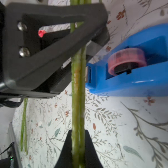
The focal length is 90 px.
Measured from the camera, the blue tape dispenser at (163, 81) is 0.079 meters away.
The estimated depth of the point at (29, 111) from the camera is 0.411 meters.
The straight-line distance between the point at (33, 128) and the blue tape dispenser at (163, 81) is 0.406 meters.
Between the point at (115, 89) and the point at (127, 42), the distance is 0.051 meters.
For the point at (127, 42) versus the point at (128, 102), the deeper object is the point at (128, 102).
The front-to-back separation from the point at (115, 89) back to the point at (136, 12) is 0.044 meters.
The actual distance between the point at (103, 69) and the point at (29, 111) is close to 0.414 meters.
